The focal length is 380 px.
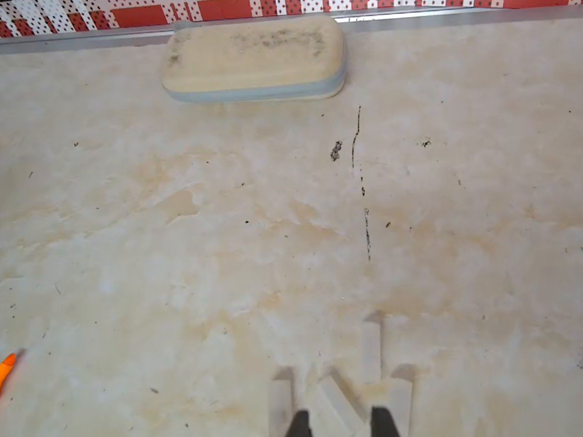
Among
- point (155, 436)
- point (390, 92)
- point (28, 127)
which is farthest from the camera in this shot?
point (28, 127)

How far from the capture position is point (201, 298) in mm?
308

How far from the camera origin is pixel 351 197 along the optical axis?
0.317 metres

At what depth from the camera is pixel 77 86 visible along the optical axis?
46.2 cm

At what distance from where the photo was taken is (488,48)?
1.173 ft

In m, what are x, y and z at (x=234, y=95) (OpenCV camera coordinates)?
(-0.051, -0.108, 0.371)

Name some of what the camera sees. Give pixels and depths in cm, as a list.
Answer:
- table (563, 180): 27.9 cm

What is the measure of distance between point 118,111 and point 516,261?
15.91 inches

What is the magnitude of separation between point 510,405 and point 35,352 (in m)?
0.343

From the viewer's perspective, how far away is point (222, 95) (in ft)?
1.236

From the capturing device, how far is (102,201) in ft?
1.234

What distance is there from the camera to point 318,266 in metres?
0.296

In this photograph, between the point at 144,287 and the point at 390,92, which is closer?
the point at 144,287

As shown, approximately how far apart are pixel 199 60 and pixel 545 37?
1.098ft

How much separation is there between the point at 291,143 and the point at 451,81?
0.162 m

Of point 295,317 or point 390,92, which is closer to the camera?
point 295,317

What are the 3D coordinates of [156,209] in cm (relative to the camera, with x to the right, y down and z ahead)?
(-11.5, -0.7, 35.8)

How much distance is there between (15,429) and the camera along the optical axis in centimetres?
29.7
